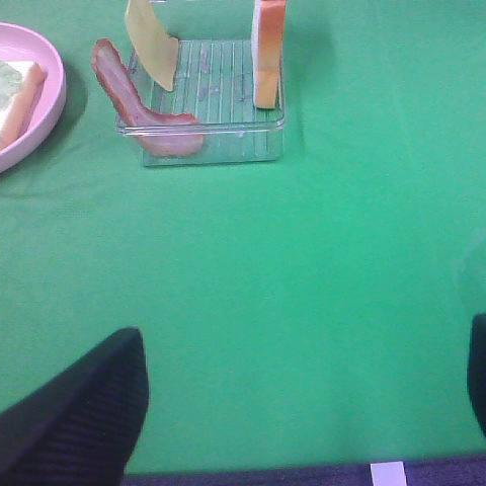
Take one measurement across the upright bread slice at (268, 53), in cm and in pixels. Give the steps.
Physical span ≈ 2.4 cm
Endpoints: (253, 52), (282, 54)
Span in pixels = √((282 - 253)² + (54 - 52)²) = 29 px
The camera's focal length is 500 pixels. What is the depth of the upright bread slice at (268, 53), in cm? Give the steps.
Distance = focal length × physical span / span in pixels = 500 × 2.4 / 29 = 41.4 cm
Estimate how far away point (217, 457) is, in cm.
30.8
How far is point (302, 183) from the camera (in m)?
0.43
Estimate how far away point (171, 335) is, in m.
0.35
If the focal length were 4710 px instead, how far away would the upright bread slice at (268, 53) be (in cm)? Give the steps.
Distance = focal length × physical span / span in pixels = 4710 × 2.4 / 29 = 389.8 cm
